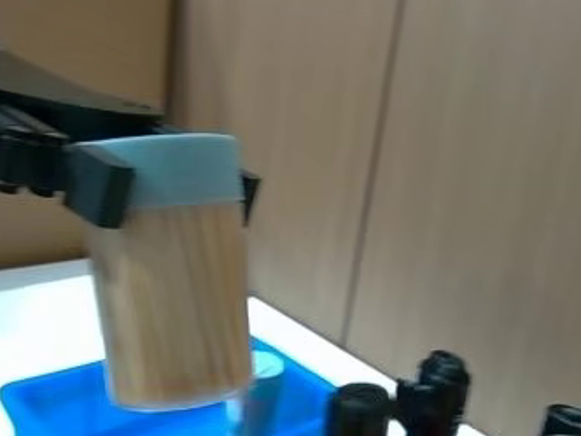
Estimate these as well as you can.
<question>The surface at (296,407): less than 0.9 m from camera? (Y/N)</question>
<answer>Y</answer>
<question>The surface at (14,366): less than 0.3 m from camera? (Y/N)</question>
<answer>N</answer>
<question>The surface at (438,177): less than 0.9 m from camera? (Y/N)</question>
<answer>Y</answer>
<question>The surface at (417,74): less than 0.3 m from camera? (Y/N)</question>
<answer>N</answer>
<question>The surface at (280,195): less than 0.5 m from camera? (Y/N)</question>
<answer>N</answer>
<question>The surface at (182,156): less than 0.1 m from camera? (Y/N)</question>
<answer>N</answer>
